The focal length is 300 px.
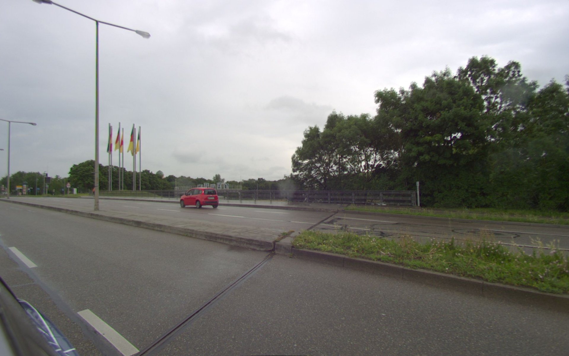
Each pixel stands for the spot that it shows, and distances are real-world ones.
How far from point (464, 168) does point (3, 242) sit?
73.2 ft

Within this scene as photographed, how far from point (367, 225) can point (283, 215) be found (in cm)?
617

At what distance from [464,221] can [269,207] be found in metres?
13.1

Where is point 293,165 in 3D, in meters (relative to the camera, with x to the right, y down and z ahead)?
(1.42, -1.11, 30.82)

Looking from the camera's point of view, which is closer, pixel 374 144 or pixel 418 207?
pixel 418 207

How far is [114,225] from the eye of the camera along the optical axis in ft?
37.2

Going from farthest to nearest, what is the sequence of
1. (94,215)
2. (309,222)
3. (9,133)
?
(9,133), (94,215), (309,222)

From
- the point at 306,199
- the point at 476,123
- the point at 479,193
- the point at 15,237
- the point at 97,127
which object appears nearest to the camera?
the point at 15,237

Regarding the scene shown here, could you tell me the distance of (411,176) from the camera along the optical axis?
20.6 m

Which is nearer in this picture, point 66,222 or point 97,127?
point 66,222

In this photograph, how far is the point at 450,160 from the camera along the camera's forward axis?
1837 centimetres

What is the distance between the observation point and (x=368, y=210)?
1797 cm

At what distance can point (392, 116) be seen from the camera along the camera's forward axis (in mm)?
20406

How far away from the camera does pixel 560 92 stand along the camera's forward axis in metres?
15.5

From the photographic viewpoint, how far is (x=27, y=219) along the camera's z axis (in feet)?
50.5

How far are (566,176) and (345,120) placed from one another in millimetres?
15026

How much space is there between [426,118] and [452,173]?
4092mm

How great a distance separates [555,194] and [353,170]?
529 inches

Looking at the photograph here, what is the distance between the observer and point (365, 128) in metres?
21.3

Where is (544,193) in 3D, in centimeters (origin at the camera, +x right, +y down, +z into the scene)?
(1808, 112, 2022)

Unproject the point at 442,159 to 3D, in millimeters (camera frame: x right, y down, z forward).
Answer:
(10065, -1075, 18324)

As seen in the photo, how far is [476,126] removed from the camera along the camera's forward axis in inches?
670

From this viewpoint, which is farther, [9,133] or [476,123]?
[9,133]
